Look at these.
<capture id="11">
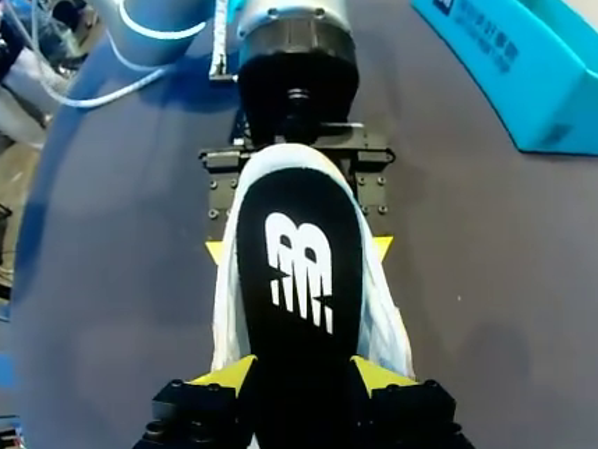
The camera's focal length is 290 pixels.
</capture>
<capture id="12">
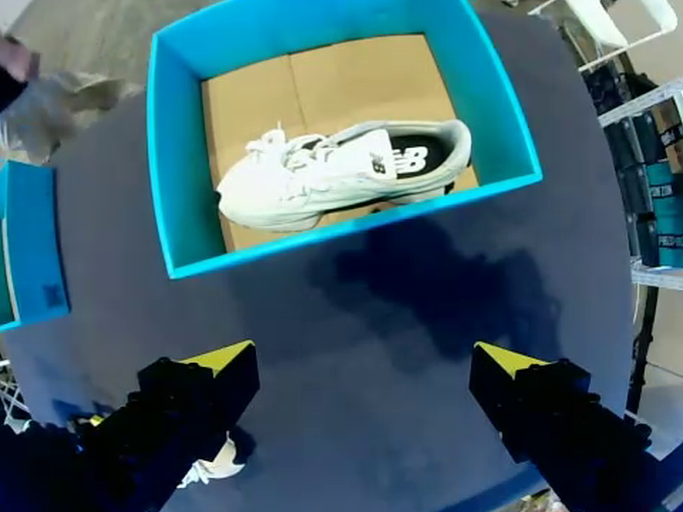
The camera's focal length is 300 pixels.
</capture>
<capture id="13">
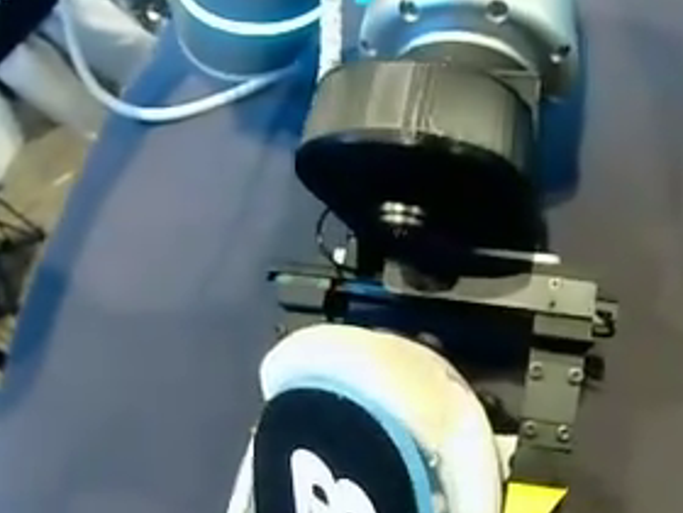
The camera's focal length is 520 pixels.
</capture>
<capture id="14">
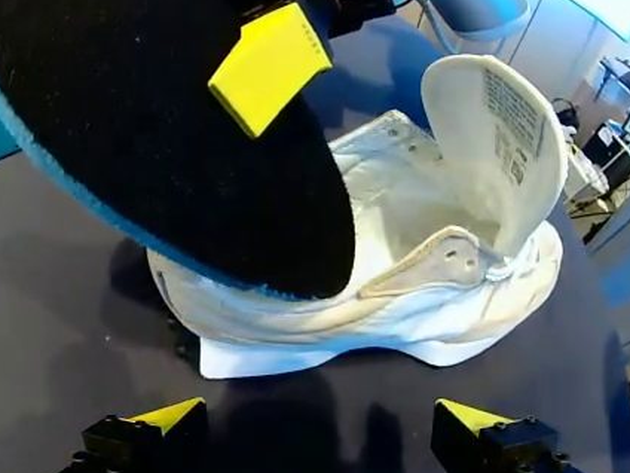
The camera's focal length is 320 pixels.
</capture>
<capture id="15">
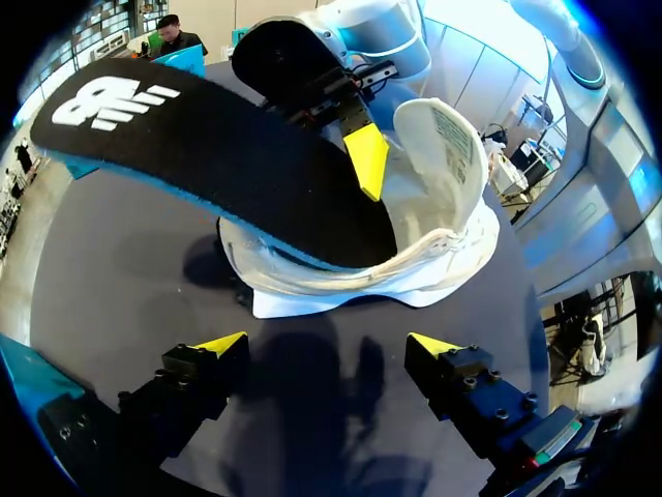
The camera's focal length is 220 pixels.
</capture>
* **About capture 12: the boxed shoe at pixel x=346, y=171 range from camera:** 273 millimeters
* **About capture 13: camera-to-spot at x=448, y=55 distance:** 185 millimeters
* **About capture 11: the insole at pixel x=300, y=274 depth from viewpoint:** 130 millimeters
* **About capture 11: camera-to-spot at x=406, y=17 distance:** 383 millimeters
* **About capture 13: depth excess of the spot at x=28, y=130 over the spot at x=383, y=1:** 2494 millimeters
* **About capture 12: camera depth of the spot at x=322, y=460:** 403 millimeters
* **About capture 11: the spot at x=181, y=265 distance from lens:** 231 millimeters
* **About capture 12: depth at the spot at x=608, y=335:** 379 millimeters
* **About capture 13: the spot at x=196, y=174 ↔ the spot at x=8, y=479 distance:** 277 millimeters
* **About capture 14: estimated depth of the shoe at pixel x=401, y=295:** 117 millimeters
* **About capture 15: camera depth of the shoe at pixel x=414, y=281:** 157 millimeters
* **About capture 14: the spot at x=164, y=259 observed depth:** 110 millimeters
